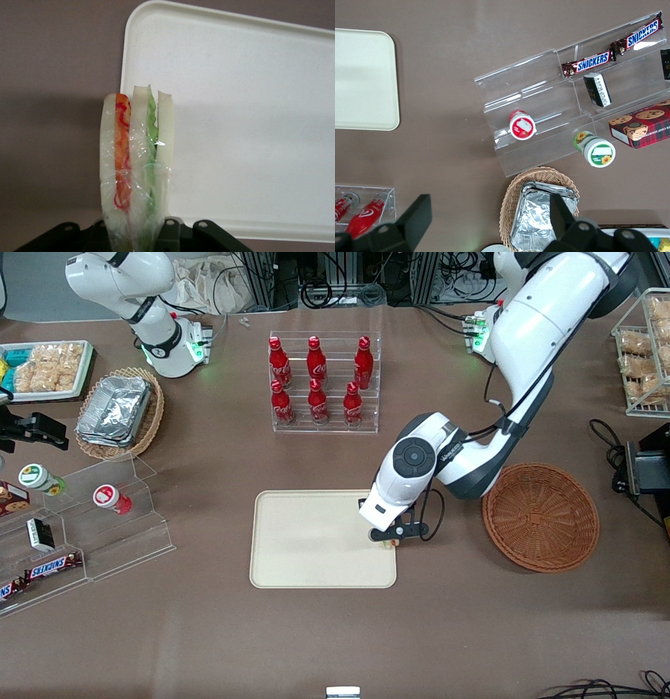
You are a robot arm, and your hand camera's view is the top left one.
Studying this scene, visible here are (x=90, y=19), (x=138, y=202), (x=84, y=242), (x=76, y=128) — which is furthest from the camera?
(x=76, y=128)

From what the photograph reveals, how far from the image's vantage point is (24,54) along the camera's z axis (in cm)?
21.6

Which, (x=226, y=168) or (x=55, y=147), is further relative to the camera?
(x=226, y=168)

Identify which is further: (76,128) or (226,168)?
(226,168)

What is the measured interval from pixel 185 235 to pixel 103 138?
0.08 m

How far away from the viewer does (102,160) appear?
0.415ft

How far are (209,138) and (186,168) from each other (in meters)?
0.05

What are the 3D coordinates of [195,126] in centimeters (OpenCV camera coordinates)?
(3.2, -0.2, 24.5)

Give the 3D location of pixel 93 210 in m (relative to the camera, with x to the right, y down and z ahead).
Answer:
(-0.096, 0.104, 0.256)

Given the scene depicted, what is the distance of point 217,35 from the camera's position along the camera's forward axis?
0.745 ft

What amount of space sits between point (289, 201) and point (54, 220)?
0.31m

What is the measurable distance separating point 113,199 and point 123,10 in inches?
7.64

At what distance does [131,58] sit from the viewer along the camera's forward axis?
0.22 meters

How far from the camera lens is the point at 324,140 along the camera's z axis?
10.38 inches

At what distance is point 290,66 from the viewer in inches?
9.48

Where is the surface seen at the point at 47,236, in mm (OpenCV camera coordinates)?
(-60, 53, 99)

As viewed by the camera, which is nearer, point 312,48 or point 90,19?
point 90,19

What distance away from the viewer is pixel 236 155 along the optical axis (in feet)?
0.84

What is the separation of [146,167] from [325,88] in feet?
0.83

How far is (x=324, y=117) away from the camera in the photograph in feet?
0.84

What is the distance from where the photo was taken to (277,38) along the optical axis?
9.17 inches

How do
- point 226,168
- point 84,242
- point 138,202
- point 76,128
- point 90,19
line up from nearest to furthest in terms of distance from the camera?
point 84,242 < point 138,202 < point 90,19 < point 76,128 < point 226,168

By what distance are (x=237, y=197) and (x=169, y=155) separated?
0.581 feet
